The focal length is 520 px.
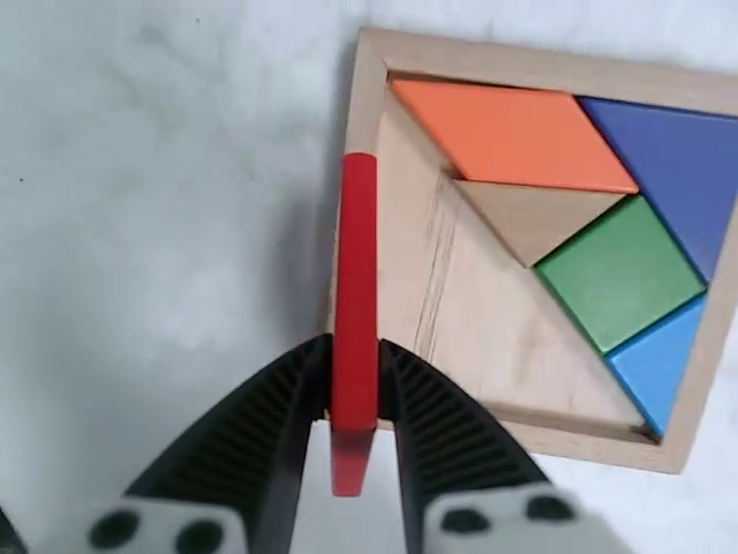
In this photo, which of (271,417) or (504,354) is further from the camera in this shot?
(504,354)

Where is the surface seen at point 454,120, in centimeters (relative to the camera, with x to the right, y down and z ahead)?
(2.5, -4.1, 14.3)

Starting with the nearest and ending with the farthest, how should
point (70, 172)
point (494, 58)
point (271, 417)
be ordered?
point (271, 417) → point (494, 58) → point (70, 172)

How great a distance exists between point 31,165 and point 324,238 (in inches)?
4.07

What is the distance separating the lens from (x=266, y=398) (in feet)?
0.346

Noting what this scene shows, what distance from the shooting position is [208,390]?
0.192 metres

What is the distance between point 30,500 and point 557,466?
20.8cm

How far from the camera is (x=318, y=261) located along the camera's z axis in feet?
0.555

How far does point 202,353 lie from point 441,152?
10.9cm

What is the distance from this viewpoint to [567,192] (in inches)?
5.74

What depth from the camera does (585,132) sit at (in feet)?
0.461

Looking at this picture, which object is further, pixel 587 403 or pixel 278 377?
pixel 587 403

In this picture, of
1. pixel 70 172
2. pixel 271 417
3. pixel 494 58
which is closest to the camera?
pixel 271 417

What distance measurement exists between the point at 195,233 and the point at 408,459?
113mm

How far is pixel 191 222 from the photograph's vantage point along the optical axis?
0.172 meters

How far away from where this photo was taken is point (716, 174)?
140 millimetres

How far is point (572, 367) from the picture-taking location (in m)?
0.166

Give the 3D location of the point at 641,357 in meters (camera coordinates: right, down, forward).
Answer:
(0.083, 0.026, 0.156)

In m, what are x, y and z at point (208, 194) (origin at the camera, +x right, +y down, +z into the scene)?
(-0.050, -0.024, 0.168)

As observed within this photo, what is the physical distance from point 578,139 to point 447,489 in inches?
4.00

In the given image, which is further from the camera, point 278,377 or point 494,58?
point 494,58

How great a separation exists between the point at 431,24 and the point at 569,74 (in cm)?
3.9

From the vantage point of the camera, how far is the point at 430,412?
0.329 feet
